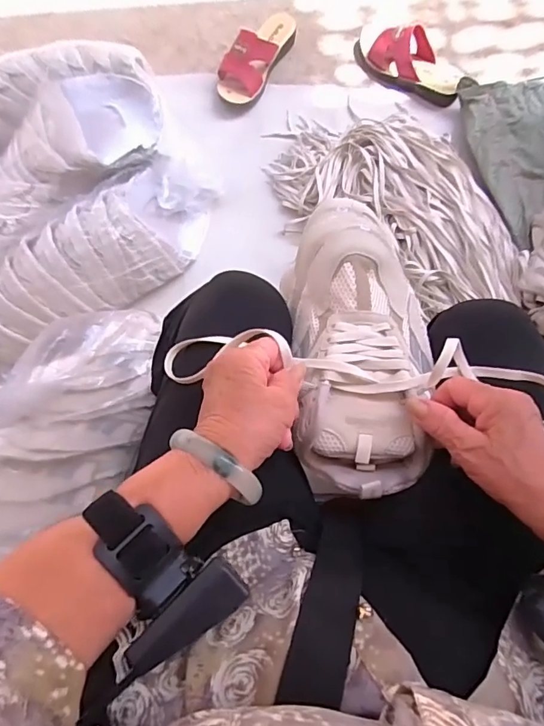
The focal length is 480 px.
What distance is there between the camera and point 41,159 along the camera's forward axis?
0.731 m

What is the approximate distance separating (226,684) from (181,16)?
1174 millimetres

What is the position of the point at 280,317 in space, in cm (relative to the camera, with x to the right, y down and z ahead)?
(0.8, -4.2, 44.0)

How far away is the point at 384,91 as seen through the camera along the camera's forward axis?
3.137ft

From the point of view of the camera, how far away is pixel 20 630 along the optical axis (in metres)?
0.218

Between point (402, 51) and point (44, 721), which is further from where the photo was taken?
point (402, 51)

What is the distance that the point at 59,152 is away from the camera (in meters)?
0.726

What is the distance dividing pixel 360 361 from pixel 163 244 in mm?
513

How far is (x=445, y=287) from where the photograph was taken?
787mm

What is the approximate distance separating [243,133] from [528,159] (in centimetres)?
54.5

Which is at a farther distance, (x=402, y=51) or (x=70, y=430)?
(x=402, y=51)

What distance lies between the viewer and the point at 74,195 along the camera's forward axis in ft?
2.455

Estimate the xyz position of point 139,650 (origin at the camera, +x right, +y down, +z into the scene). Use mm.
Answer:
(-71, 153, 255)

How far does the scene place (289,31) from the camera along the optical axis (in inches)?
37.86

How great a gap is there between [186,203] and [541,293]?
613mm

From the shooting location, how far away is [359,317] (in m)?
0.393

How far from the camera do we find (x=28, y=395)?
2.069 feet

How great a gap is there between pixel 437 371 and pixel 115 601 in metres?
0.263

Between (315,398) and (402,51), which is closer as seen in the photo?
(315,398)

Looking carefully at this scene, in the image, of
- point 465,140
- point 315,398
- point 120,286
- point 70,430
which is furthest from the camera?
point 465,140

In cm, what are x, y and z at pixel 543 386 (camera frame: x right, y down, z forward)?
(21.7, 1.8, 38.3)

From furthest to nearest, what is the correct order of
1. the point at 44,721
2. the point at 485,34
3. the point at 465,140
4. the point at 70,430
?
the point at 485,34, the point at 465,140, the point at 70,430, the point at 44,721

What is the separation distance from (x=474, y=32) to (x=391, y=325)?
95.3 cm
